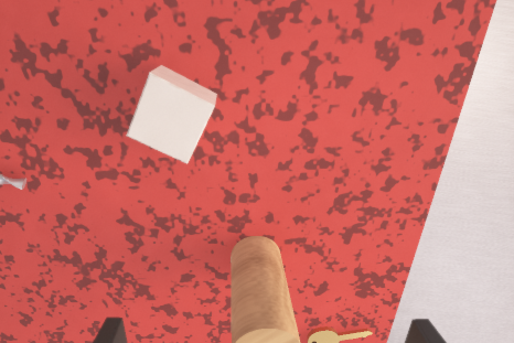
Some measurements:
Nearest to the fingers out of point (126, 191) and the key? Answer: The closer one is point (126, 191).
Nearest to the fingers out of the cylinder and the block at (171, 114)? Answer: The closer one is the cylinder.
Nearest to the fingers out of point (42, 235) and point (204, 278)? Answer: The closer one is point (204, 278).
